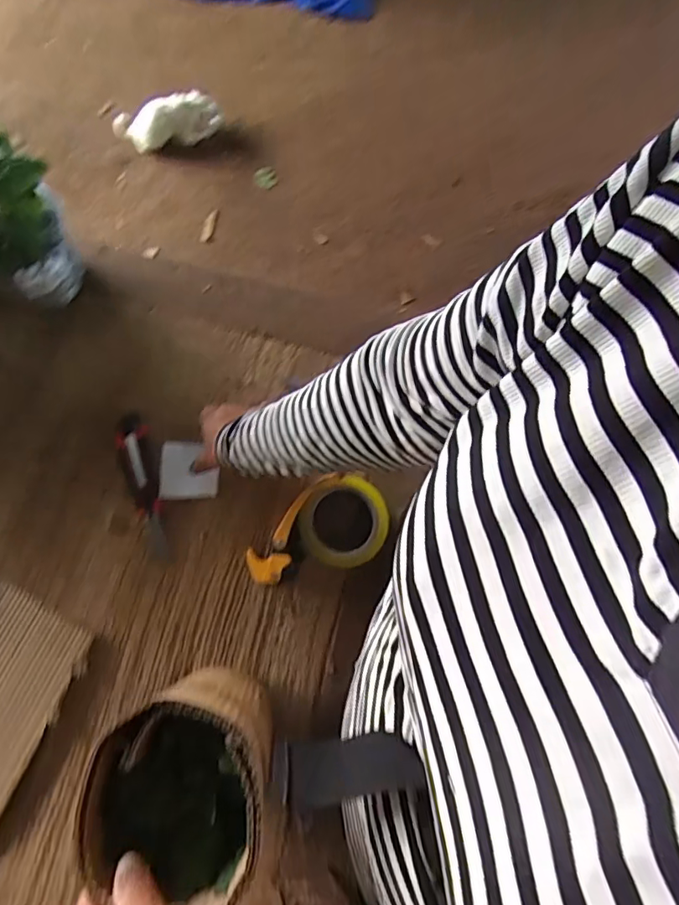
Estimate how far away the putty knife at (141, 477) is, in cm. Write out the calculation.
Opposite edges: (122, 416), (168, 553)
Actual span parallel to the image plane ≈ 19.0 cm
Span in pixels = √((168 - 122)² + (553 - 416)²) = 145 px
Focal length ≈ 510 px
Distance = focal length · actual span / span in pixels = 510 · 19.0 / 145 = 66.8 cm
